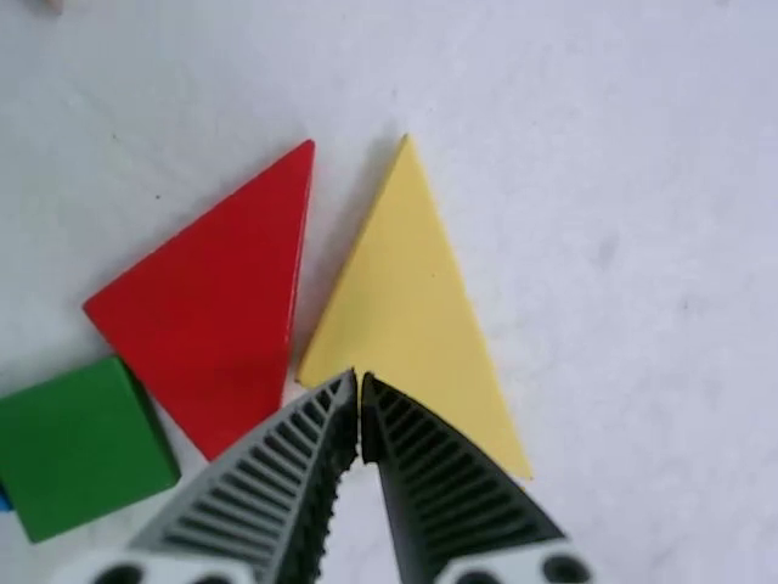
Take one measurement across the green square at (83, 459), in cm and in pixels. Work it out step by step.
True size ≈ 3.2 cm
Edge pixels: (51, 380), (106, 514)
Apparent size = √((106 - 51)² + (514 - 380)²) = 145 px
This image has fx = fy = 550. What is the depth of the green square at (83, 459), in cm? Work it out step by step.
Distance = focal length · true size / apparent size = 550 · 3.2 / 145 = 12.1 cm
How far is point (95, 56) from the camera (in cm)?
12.7
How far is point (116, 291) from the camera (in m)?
0.124
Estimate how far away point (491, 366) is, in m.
0.135
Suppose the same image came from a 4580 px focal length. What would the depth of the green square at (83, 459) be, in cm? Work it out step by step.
Distance = focal length · true size / apparent size = 4580 · 3.2 / 145 = 101.1 cm
